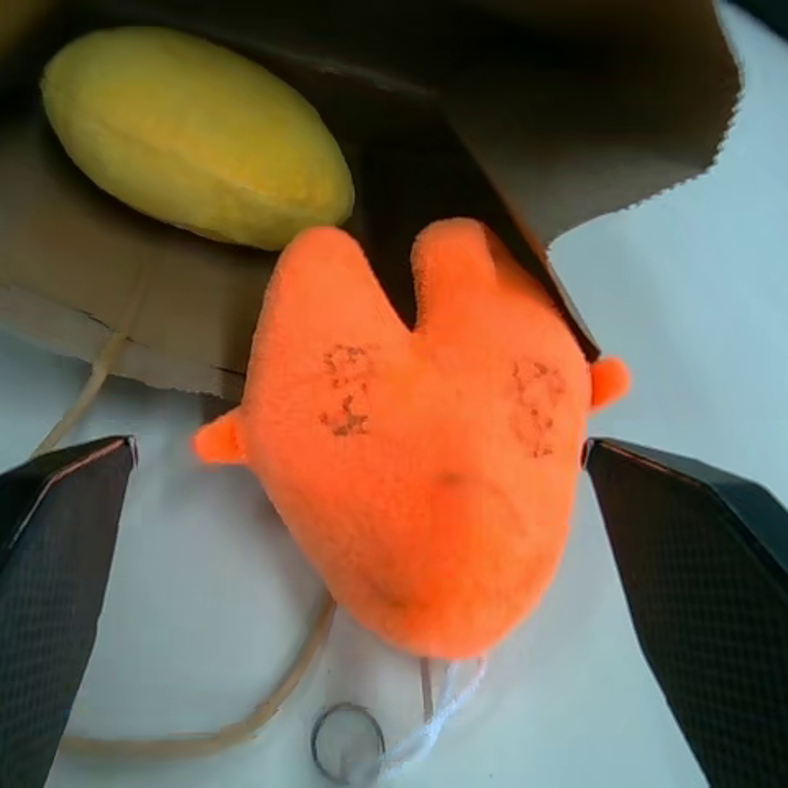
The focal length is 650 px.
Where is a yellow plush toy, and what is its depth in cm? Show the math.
Location: (196, 133)
Edge pixels: (43, 77), (353, 196)
Apparent size = sqrt((353 - 43)^2 + (196 - 77)^2) = 332 px
Physical size ≈ 9.6 cm
Distance = focal length * physical size / apparent size = 650 * 9.6 / 332 = 18.8 cm
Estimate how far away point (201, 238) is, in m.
0.200
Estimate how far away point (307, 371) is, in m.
0.144
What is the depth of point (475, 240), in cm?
16.5
